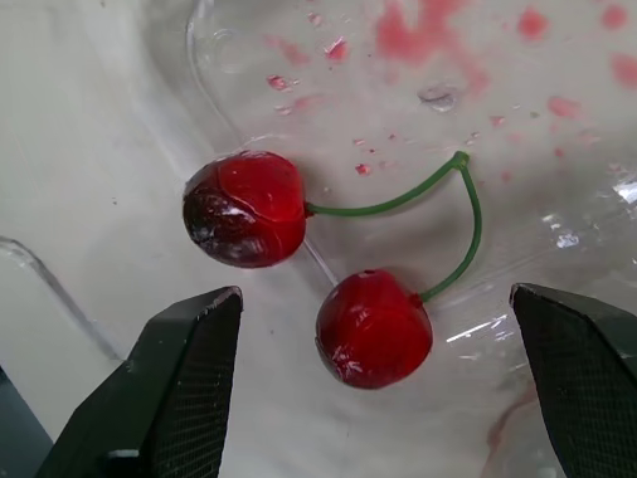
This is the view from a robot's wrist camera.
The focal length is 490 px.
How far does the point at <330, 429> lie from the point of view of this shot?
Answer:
154 millimetres
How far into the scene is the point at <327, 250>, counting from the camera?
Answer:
132 millimetres
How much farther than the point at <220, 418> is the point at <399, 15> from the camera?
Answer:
25 millimetres
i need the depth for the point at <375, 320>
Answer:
117 millimetres
